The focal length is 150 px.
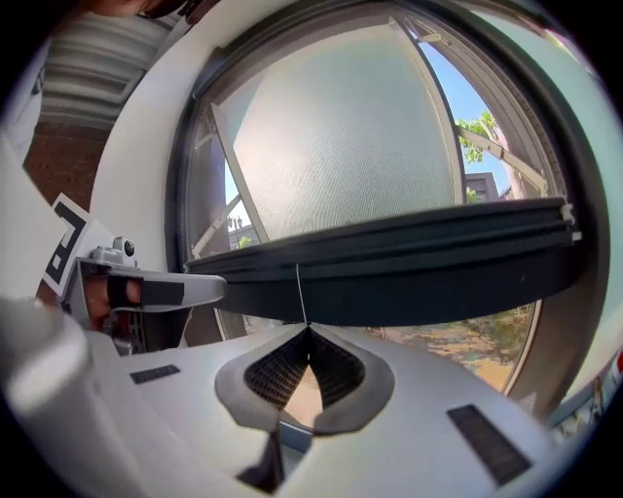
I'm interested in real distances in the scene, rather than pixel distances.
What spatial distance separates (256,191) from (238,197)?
0.081m

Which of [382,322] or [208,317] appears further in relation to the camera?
[208,317]

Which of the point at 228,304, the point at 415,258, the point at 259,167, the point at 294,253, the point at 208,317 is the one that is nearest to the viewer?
the point at 415,258

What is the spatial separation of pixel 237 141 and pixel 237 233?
0.405m

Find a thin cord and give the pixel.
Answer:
[299,288]

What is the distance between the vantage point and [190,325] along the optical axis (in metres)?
0.374

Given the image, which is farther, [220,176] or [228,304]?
[220,176]

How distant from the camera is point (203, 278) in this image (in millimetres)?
114

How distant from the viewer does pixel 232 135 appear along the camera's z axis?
1.627 ft

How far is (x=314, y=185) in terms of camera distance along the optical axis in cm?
49.5

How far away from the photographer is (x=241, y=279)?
0.235 meters

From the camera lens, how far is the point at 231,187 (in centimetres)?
57.7

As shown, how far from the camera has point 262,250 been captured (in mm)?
207

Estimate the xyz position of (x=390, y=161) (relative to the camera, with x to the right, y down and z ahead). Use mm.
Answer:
(245, -274, 379)

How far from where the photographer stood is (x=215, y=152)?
499mm

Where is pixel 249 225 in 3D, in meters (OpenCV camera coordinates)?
(-0.279, -0.118, 0.639)

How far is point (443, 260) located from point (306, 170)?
0.485 metres

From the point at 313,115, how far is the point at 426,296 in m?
0.570
